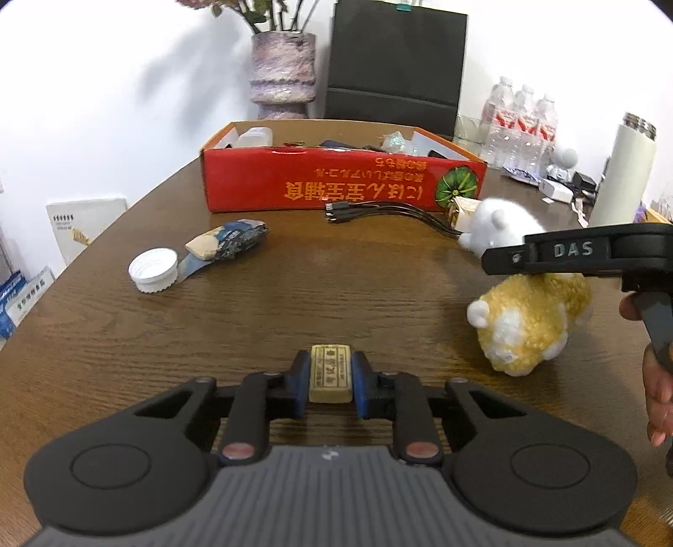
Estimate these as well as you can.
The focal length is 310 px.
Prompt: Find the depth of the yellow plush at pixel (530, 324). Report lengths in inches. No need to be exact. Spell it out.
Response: six inches

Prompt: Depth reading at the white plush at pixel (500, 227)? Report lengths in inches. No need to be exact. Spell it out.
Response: seven inches

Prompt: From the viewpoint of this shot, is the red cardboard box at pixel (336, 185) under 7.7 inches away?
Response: no

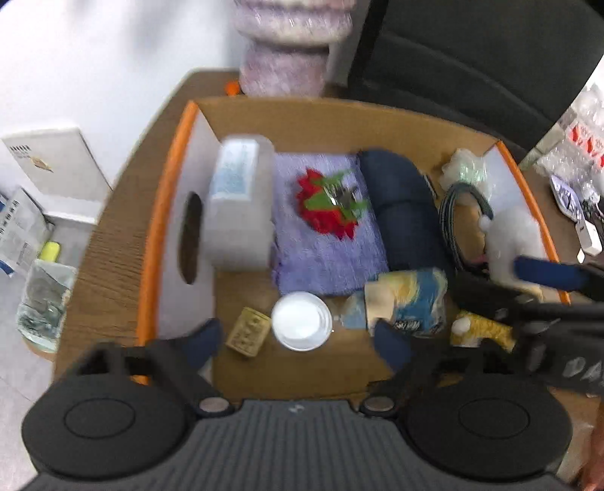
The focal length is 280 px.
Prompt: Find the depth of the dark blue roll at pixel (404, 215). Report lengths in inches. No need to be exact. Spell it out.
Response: eight inches

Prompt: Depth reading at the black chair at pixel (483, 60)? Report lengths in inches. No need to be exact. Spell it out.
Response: eight inches

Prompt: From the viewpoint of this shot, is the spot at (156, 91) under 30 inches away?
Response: yes

